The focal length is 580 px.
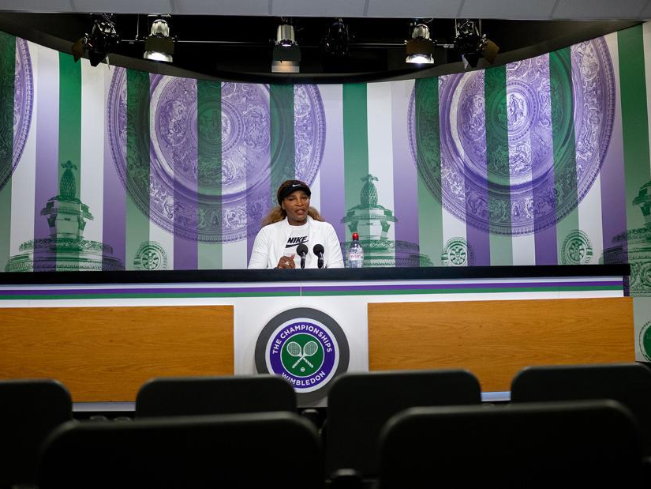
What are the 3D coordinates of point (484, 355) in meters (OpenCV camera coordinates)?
(0.93, 0.65, 3.43)

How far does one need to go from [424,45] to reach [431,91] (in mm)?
1117

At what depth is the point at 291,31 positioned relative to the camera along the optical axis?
18.3 ft

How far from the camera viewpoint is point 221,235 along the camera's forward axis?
6454 mm

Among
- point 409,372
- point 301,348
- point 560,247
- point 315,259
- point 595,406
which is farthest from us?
point 560,247

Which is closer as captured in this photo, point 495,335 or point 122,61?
point 495,335

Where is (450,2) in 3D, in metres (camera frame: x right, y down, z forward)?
(0.91, -1.75, 4.22)

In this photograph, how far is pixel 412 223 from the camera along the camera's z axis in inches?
255

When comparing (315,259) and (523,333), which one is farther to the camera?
(315,259)

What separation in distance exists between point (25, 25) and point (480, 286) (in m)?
4.77

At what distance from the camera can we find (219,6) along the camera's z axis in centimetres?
419

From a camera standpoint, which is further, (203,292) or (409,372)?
(203,292)

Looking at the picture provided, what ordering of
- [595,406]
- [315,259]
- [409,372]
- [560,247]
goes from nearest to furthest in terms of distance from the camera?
[595,406] < [409,372] < [315,259] < [560,247]

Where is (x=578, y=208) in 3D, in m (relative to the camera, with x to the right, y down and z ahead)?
(2.50, -0.35, 5.74)

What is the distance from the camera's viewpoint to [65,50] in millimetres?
5816

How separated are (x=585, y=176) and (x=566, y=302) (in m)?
2.63

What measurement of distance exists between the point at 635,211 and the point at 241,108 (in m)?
4.13

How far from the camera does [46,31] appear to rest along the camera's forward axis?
18.4 ft

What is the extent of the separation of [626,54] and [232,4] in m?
3.61

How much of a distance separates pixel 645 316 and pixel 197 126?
4.85m

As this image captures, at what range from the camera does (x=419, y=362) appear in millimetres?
3424

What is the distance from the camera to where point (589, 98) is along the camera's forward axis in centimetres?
563

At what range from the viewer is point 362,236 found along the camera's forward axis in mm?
6505
